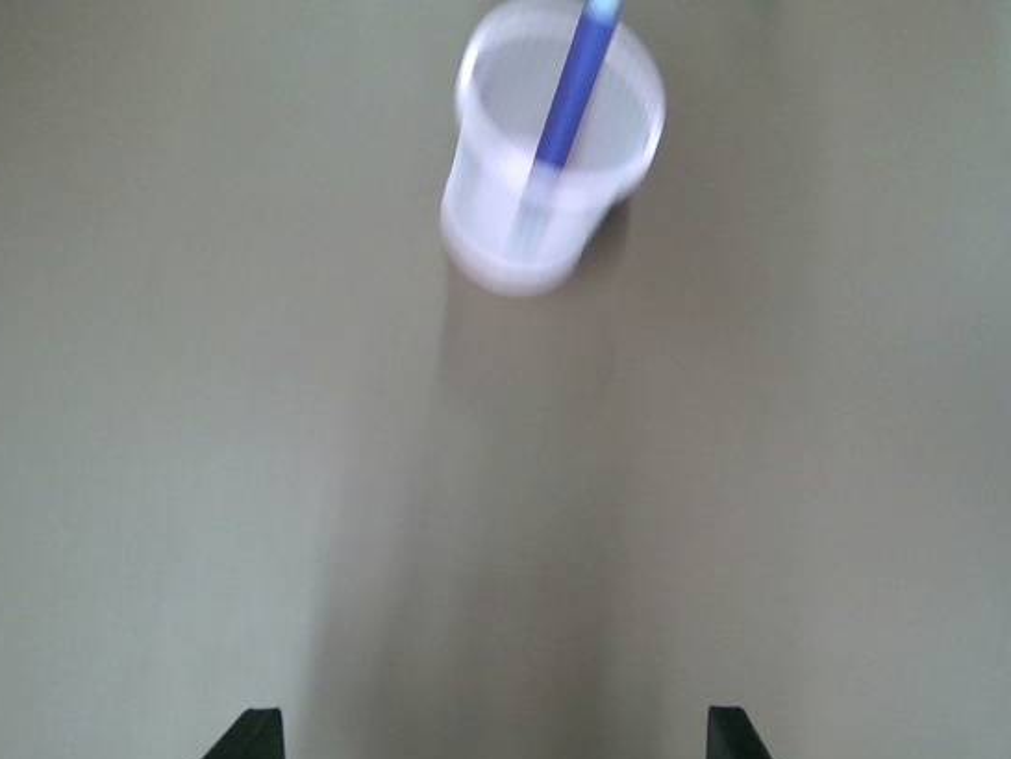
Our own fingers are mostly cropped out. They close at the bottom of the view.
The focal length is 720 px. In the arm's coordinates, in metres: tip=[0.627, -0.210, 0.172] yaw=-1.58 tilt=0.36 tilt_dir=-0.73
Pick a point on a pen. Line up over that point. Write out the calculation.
Pen: at (569, 93)
Going straight down, the gripper lands at: (430, 653)
Offset right in the picture: about 0.041 m
Offset up in the picture: about 0.214 m
Picture right, in the arm's axes = (cos(yaw), sin(yaw)) = (cos(-1.58), sin(-1.58)) = (-0.009, -1.000)
Picture up, in the arm's axes = (-sin(yaw), cos(yaw)) = (1.000, -0.009)
Move = offset right * picture right + offset up * picture up = 0.041 * (-0.009, -1.000) + 0.214 * (1.000, -0.009) = (0.214, -0.043) m
New position = tip + move = (0.627, -0.210) + (0.214, -0.043) = (0.841, -0.253) m
Distance to move = sqrt(0.214^2 + (-0.043)^2) = 0.218 m
Lined up already (within 0.02 m)? 0.218 >= 0.02, so no
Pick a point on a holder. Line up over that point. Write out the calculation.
Holder: at (502, 232)
Going straight down, the gripper lands at: (430, 653)
Offset right in the picture: about 0.029 m
Offset up in the picture: about 0.194 m
Picture right, in the arm's axes = (cos(yaw), sin(yaw)) = (cos(-1.58), sin(-1.58)) = (-0.009, -1.000)
Picture up, in the arm's axes = (-sin(yaw), cos(yaw)) = (1.000, -0.009)
Move = offset right * picture right + offset up * picture up = 0.029 * (-0.009, -1.000) + 0.194 * (1.000, -0.009) = (0.194, -0.031) m
New position = tip + move = (0.627, -0.210) + (0.194, -0.031) = (0.821, -0.241) m
Distance to move = sqrt(0.194^2 + (-0.031)^2) = 0.196 m
Lined up already (within 0.02 m)? 0.196 >= 0.02, so no
